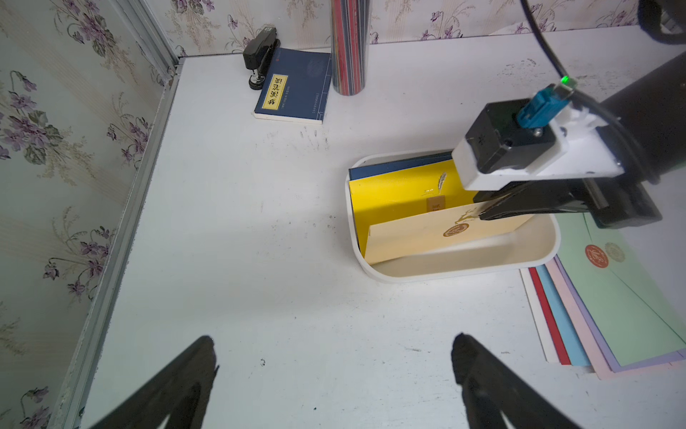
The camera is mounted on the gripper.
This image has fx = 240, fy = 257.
Query: Which direction, left or right, aligns the end effector with the green envelope?
Result: Right, as far as I can tell.
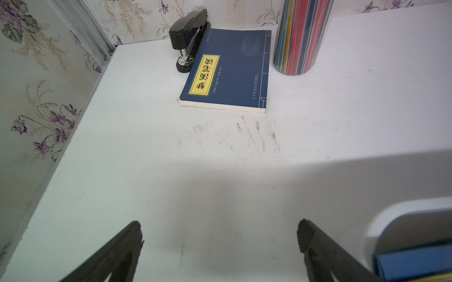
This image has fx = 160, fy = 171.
Query: Which direction, left or right, aligns the end effector with the black stapler?
Result: Left, as far as I can tell.
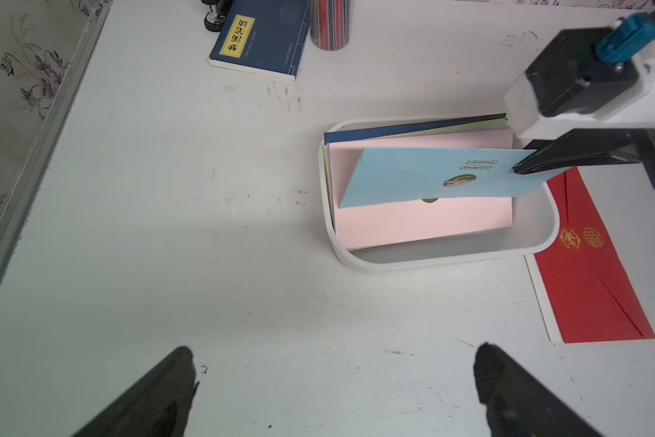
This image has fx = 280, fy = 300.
Query: Which direction, left or right, aligns the end effector with the red envelope at <593, 298>?
Result: Right, as far as I can tell.
